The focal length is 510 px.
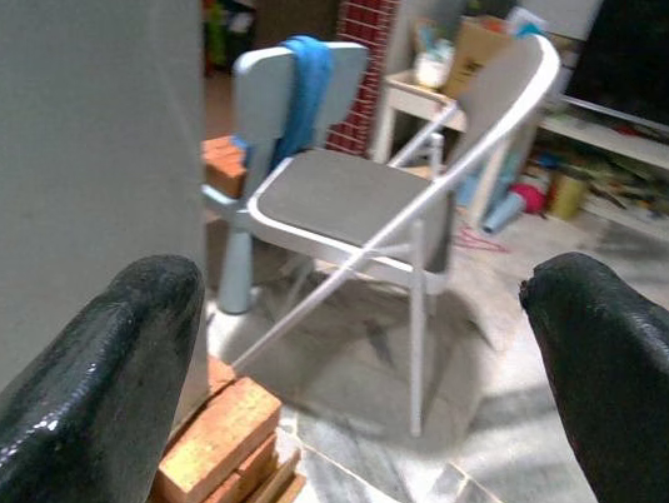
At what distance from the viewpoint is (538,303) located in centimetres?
9.8

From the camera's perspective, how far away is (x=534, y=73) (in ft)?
2.32

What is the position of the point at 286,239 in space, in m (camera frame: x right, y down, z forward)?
(-0.084, -0.020, 0.877)

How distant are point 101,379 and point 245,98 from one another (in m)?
0.94

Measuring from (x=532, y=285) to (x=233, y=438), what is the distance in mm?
747

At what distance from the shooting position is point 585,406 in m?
0.08

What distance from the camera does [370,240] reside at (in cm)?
86.8

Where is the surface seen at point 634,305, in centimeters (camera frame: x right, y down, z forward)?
(4.5, 0.8, 7.6)

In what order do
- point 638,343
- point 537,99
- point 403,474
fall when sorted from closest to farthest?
point 638,343 < point 537,99 < point 403,474

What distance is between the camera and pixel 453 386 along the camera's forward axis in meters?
1.17

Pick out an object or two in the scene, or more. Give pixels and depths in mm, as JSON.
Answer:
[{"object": "folding chair", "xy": [363, 197], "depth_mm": 981}]

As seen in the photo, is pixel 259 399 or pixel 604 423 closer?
pixel 604 423

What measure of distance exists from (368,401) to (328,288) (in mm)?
358

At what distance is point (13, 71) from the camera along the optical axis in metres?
0.34

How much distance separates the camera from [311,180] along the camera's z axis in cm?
100.5

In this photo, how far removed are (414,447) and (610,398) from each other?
1.02m

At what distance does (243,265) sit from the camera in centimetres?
118.8

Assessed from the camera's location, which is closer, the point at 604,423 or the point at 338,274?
the point at 604,423
